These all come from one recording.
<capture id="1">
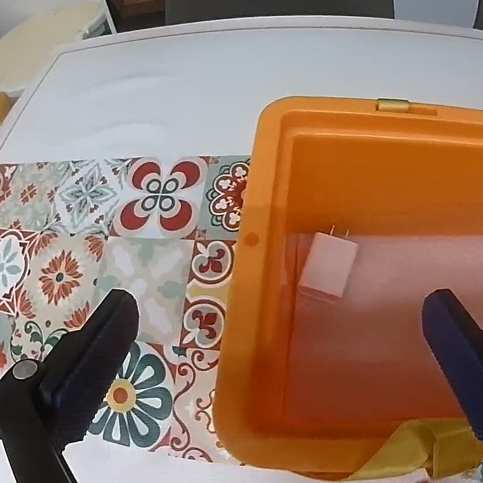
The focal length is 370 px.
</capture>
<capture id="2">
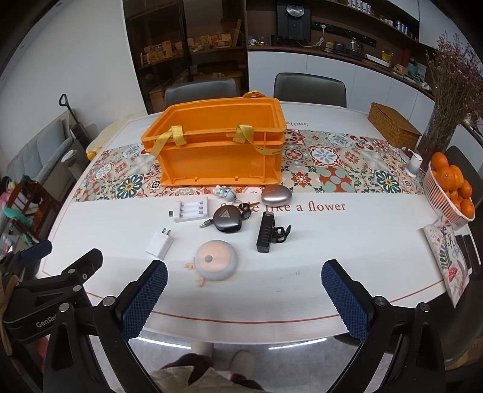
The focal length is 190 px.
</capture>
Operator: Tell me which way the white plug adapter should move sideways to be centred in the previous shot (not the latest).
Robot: Left
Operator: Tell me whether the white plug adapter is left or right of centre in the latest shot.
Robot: Left
